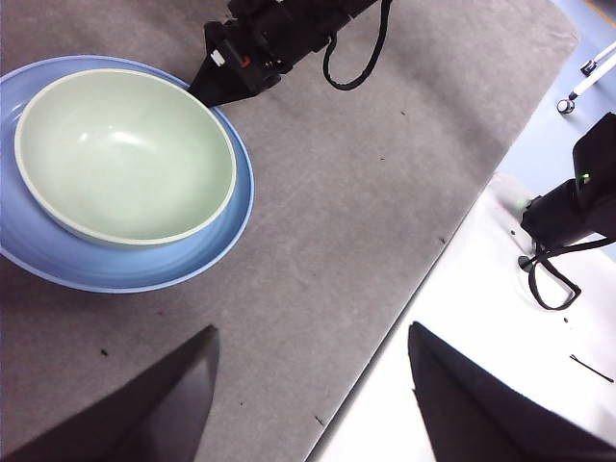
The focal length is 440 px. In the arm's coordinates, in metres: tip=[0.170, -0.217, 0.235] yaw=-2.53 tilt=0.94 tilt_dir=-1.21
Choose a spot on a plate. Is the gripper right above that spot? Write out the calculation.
Plate: pixel (192, 260)
Going straight down, the gripper lands at: (215, 430)
Offset right in the picture ≈ -0.034 m
Offset up in the picture ≈ 0.103 m
Picture right, in the arm's axes = (cos(yaw), sin(yaw)) = (cos(-2.53), sin(-2.53)) = (-0.819, -0.574)
Picture up, in the arm's axes = (-sin(yaw), cos(yaw)) = (0.574, -0.819)
Move = offset right · picture right + offset up · picture up = -0.034 · (-0.819, -0.574) + 0.103 · (0.574, -0.819) = (0.087, -0.065) m
Target = tip + move = (0.170, -0.217) + (0.087, -0.065) = (0.257, -0.282) m
Length of the move = √(0.087² + (-0.065)²) = 0.109 m
Lined up (within 0.02 m)? 0.109 ≥ 0.02, so no
